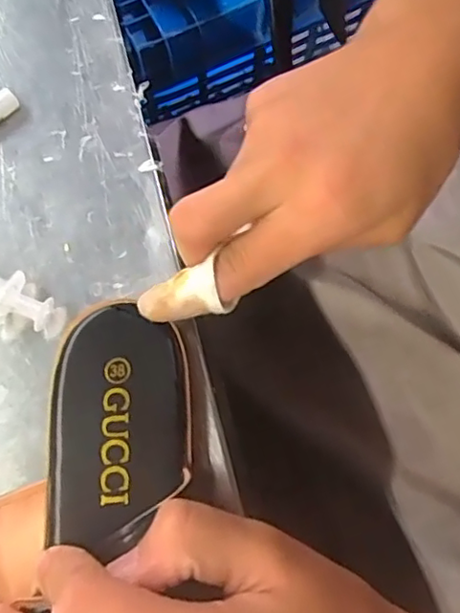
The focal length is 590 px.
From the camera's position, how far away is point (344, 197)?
0.217m

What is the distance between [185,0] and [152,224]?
0.274 m

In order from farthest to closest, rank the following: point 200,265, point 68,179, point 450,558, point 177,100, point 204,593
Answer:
point 177,100, point 450,558, point 68,179, point 200,265, point 204,593

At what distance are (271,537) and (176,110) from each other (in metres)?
0.423

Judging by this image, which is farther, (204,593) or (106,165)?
(106,165)

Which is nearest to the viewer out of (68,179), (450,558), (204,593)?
(204,593)

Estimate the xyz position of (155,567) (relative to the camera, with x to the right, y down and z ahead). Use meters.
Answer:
(-0.024, 0.081, 0.204)

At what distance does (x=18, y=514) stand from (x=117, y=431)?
0.155 feet

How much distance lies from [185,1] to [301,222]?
0.330m

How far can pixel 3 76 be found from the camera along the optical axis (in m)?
0.313

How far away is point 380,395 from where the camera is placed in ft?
1.270

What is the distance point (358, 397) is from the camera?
395 millimetres

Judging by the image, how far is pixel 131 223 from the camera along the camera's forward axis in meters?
0.288

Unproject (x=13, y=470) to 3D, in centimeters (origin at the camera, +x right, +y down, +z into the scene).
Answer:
(-9.1, 6.6, 26.1)

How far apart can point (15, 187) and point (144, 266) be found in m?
0.081

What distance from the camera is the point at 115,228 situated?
11.35 inches

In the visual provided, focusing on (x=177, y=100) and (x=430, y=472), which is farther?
(x=177, y=100)

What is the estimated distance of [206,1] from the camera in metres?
0.458

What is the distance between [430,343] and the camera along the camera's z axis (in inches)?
13.92

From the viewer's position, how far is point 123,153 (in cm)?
29.8

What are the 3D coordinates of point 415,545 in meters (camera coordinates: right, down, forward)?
(0.100, 0.126, 0.346)

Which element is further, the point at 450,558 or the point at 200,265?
the point at 450,558

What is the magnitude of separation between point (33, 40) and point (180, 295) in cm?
19.0
